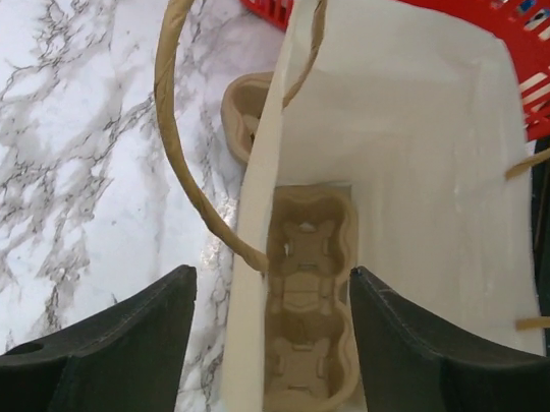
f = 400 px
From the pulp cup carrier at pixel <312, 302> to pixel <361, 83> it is 20.5 centimetres.
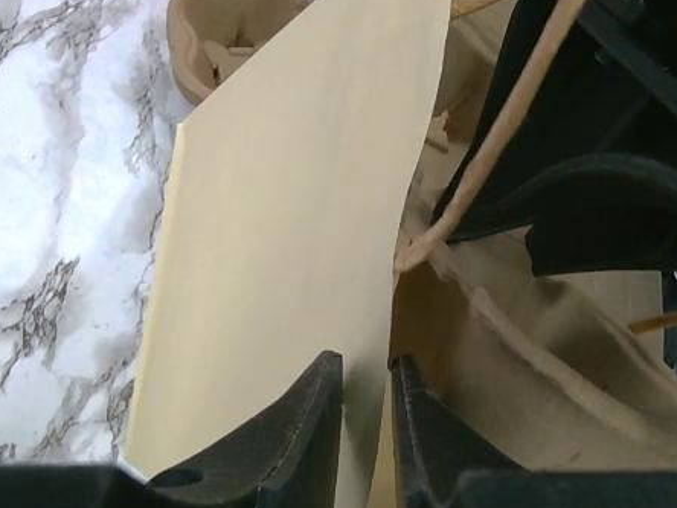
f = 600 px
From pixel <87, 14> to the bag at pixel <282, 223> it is 37.6 centimetres.
